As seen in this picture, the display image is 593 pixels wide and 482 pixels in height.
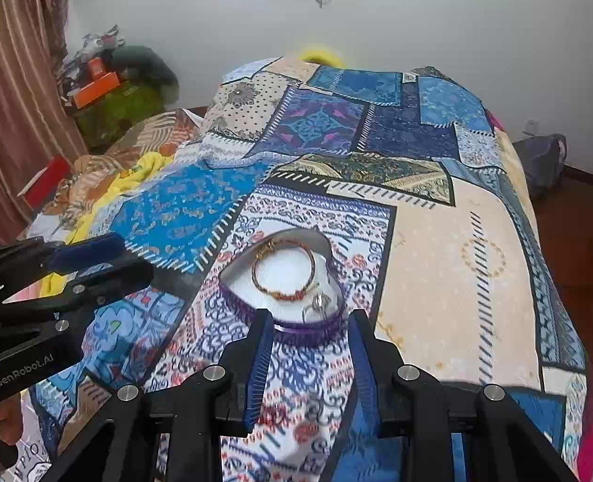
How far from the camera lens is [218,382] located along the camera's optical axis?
2.80 inches

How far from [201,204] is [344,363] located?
278mm

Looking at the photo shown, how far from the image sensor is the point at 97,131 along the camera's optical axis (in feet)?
4.499

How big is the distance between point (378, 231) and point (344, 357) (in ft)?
0.474

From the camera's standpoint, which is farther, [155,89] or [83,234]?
[155,89]

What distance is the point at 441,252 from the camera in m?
0.272

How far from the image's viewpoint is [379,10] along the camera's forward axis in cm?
99.6

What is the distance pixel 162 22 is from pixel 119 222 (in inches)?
65.26

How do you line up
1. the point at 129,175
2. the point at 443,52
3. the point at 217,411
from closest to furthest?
the point at 217,411 < the point at 129,175 < the point at 443,52

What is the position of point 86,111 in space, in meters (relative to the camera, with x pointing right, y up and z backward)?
(-1.209, 0.750, -1.208)

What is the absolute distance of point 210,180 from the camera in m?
0.416

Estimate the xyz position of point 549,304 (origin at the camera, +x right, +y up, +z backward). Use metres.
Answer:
(0.265, -0.066, -0.211)

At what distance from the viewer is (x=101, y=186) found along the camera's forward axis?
30.98 inches

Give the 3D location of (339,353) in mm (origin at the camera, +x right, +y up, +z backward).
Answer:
(32, -85, -206)

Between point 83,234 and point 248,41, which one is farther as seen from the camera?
point 248,41

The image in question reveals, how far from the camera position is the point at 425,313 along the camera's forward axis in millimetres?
226

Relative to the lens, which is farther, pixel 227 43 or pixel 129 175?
pixel 227 43

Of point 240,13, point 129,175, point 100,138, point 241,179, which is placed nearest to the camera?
point 241,179

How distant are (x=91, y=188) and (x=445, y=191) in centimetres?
100.3

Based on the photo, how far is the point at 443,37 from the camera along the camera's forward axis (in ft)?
3.262

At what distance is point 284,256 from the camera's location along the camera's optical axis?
0.842ft

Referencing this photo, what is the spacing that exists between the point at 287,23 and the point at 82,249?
1.504 m

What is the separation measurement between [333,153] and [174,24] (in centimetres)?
156.6
